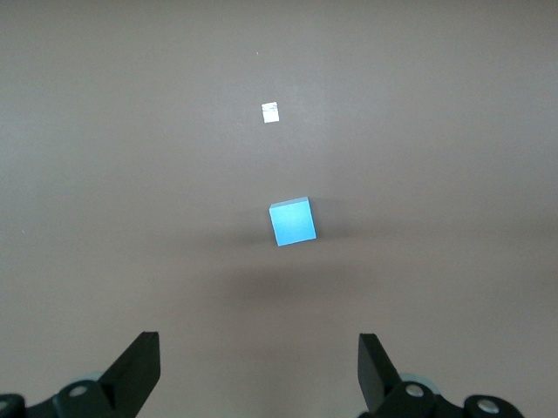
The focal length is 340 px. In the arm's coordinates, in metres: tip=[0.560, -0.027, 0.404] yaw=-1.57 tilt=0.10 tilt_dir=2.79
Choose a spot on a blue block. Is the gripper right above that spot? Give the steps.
Blue block: pixel (291, 215)
Spot straight below the gripper: (283, 209)
Error right in the image ≈ 0.013 m
Error up in the image ≈ -0.010 m
Image right, in the arm's axes = (cos(yaw), sin(yaw)) = (cos(-1.57), sin(-1.57)) = (0.001, -1.000)
Image up, in the arm's axes = (-sin(yaw), cos(yaw)) = (1.000, 0.001)
Move = error right × image right + error up × image up = 0.013 × (0.001, -1.000) + (-0.010) × (1.000, 0.001) = (-0.010, -0.013) m
Goal = tip + move = (0.560, -0.027) + (-0.010, -0.013) = (0.550, -0.040) m
Length of the move = √((-0.010)² + (-0.013)²) = 0.016 m
Lined up (within 0.02 m)? 0.016 < 0.02, so yes
